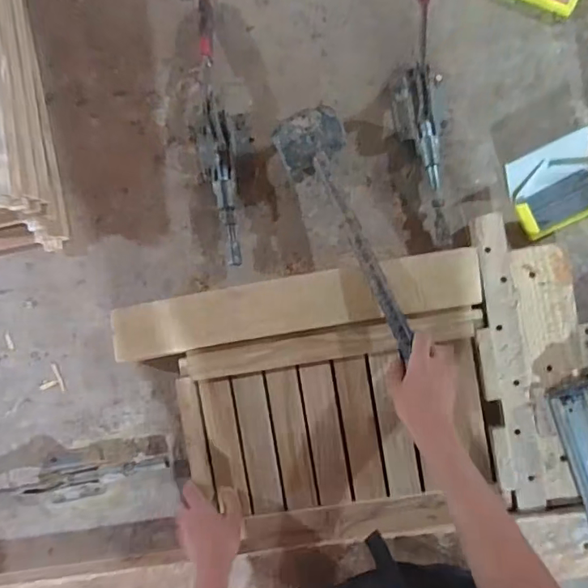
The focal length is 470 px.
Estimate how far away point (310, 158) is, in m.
0.627
